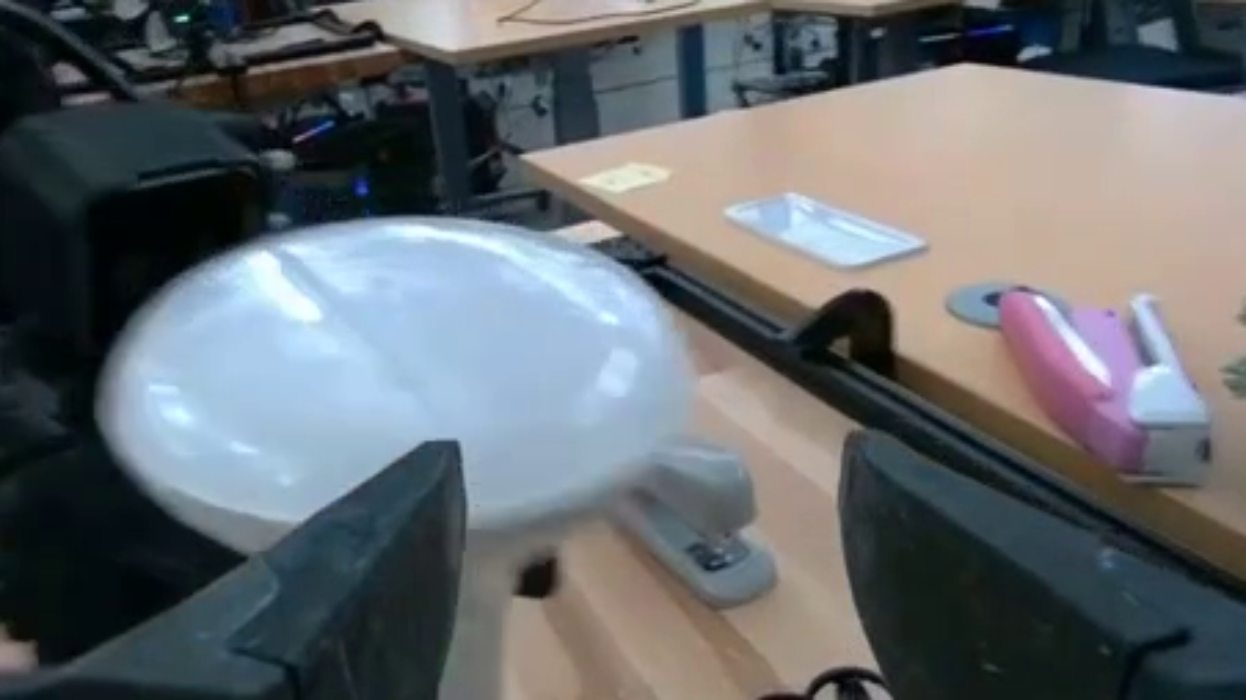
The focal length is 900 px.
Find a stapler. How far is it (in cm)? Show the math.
Location: (1104, 373)
Endpoints: (1049, 415), (1175, 353)
Apparent span = sqrt((1175 - 1049)^2 + (415 - 353)^2) = 140 px
True span: about 6.7 cm
Distance = focal length * true span / apparent span = 900 * 6.7 / 140 = 43.1 cm
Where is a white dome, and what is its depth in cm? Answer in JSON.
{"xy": [368, 337], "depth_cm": 15.2}
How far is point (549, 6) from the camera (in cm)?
216.2
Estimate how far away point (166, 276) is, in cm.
19.7
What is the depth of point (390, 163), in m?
2.33
